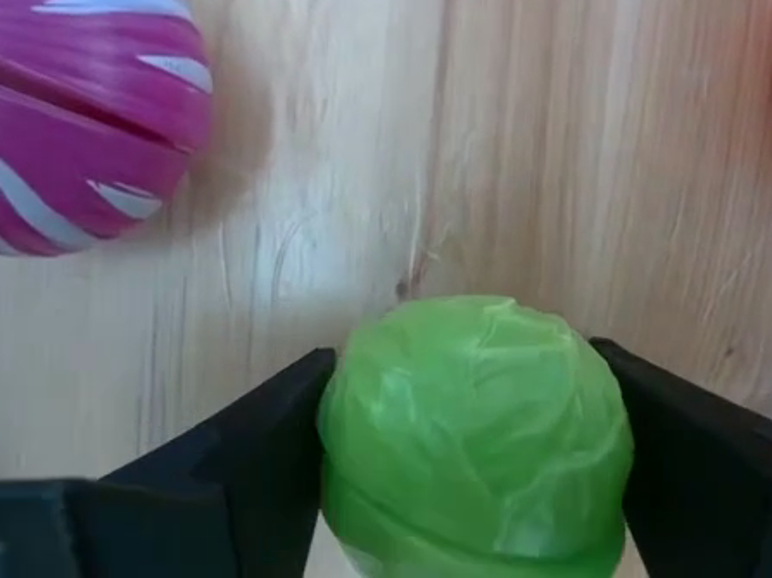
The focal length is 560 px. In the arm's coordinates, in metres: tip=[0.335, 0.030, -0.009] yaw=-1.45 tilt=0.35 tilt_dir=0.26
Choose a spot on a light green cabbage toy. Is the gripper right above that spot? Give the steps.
Light green cabbage toy: pixel (474, 432)
Going straight down, the gripper lands at: (458, 370)
Offset right in the picture ≈ 0.001 m
Offset up in the picture ≈ 0.000 m
Picture right, in the arm's axes = (cos(yaw), sin(yaw)) = (cos(-1.45), sin(-1.45)) = (0.121, -0.993)
Picture up, in the arm's axes = (-sin(yaw), cos(yaw)) = (0.993, 0.121)
Move = offset right × picture right + offset up × picture up = 0.001 × (0.121, -0.993) + 0.000 × (0.993, 0.121) = (0.000, -0.001) m
Target = tip + move = (0.335, 0.030) + (0.000, -0.001) = (0.335, 0.029) m
Distance to move = √(0.000² + (-0.001)²) = 0.001 m
Lined up (within 0.02 m)? 0.001 < 0.02, so yes
